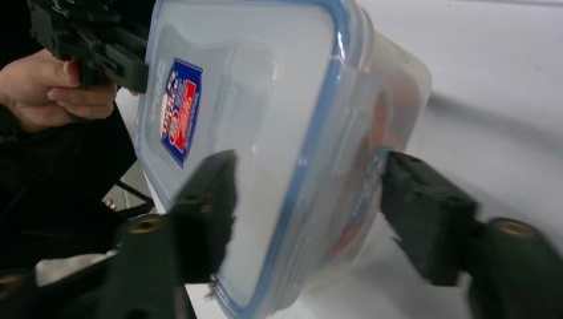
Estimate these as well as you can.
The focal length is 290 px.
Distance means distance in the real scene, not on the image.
**Please estimate how far the spot at <229, 68> lies from the spot at <185, 165>. Tell me briefly.**
Straight line: 2.6 inches.

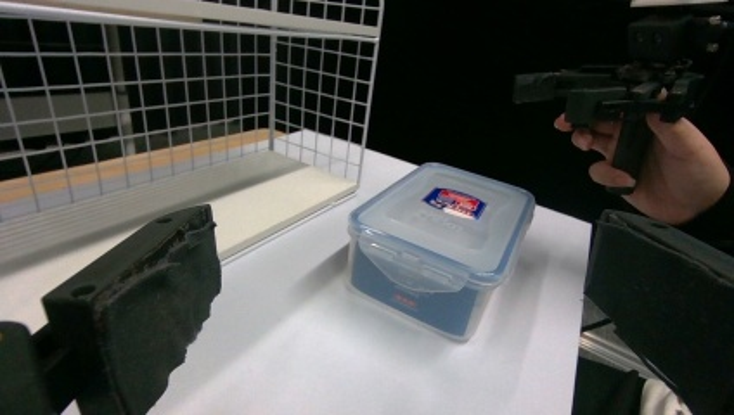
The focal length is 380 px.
**Please estimate how far the spot at <334, 206> lies from the spot at <366, 270>. Tell me briefly.**
Straight line: 6.6 inches.

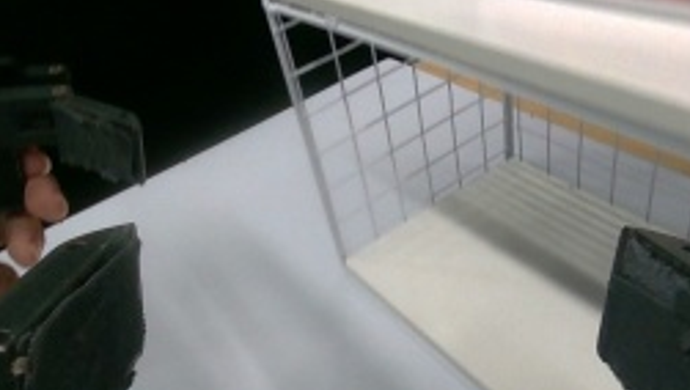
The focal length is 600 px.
**Please estimate how far the spot at <490, 64> lies from the spot at <391, 325>. Tell me briefly.**
Straight line: 8.3 inches.

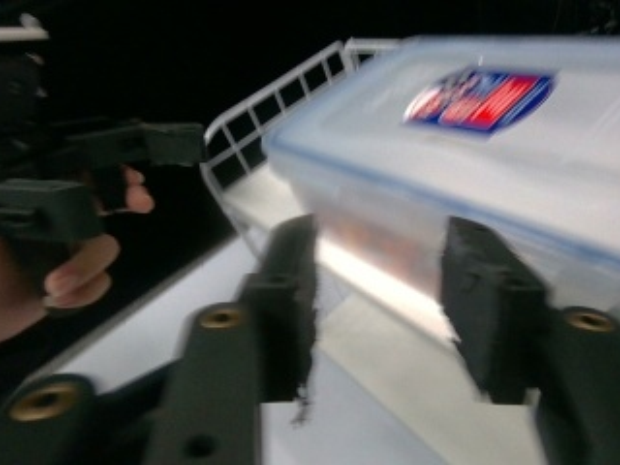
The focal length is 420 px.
**Please estimate how far the spot at <92, 407> lies from the spot at <103, 349>. Tell me briefly.**
Straight line: 22.2 inches.

